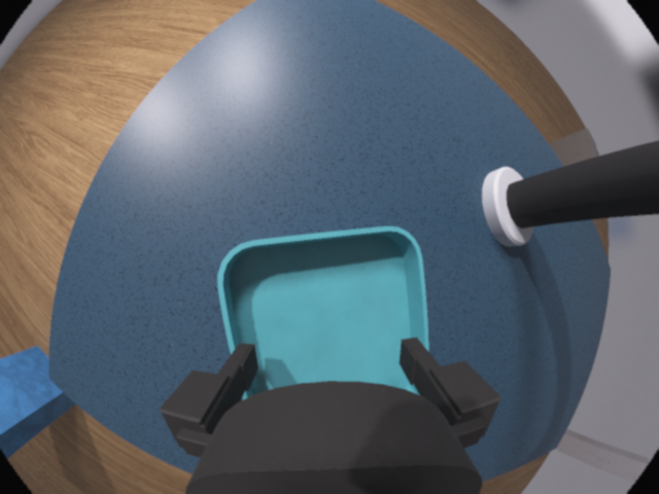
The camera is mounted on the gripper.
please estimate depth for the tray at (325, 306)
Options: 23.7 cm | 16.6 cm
16.6 cm
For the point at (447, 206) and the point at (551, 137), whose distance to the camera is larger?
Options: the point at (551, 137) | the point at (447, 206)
the point at (551, 137)
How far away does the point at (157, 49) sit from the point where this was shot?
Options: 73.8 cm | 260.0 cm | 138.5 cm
73.8 cm
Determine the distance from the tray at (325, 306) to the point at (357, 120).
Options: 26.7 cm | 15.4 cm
15.4 cm
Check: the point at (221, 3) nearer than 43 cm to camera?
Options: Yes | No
No
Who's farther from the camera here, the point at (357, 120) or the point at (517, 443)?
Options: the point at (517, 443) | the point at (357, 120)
the point at (517, 443)
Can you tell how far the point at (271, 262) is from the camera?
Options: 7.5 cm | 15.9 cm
15.9 cm
